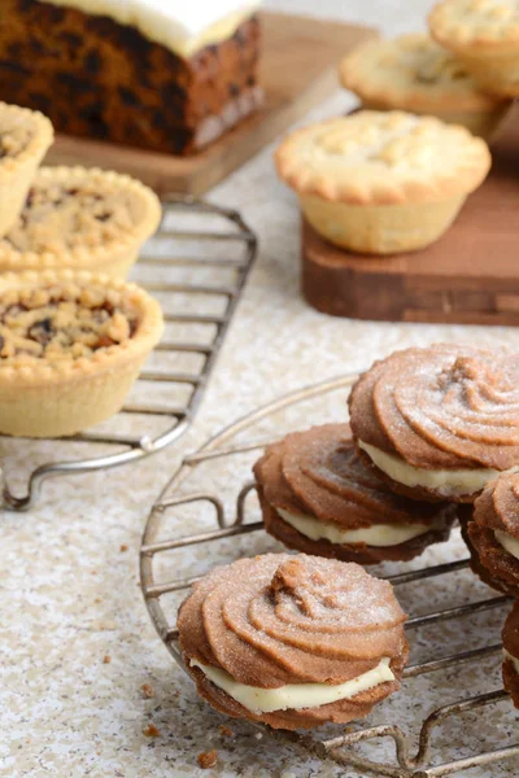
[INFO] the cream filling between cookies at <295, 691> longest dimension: 5.2 cm
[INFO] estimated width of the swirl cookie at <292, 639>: 5.8 cm
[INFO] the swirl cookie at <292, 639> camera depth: 46.7 cm
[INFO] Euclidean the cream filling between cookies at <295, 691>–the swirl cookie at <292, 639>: 1.3 cm
